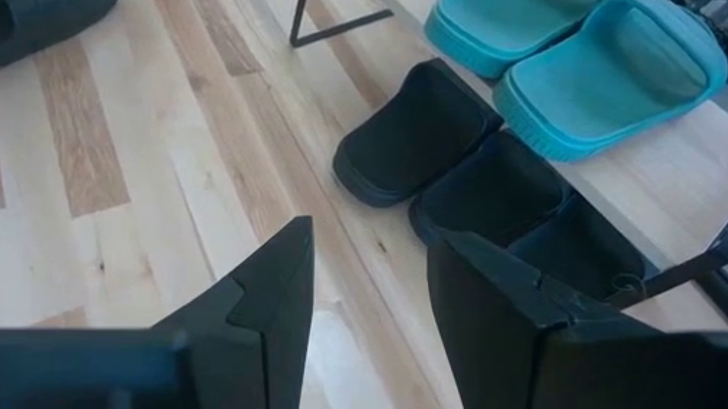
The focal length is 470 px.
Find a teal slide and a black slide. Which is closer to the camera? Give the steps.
Teal slide: at (635, 69), depth ≈ 36.2 cm
Black slide: at (13, 0), depth ≈ 41.3 cm
Depths: 36.2 < 41.3
Answer: teal slide
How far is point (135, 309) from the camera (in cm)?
34.9
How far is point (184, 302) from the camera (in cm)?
36.0
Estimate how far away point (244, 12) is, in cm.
56.7
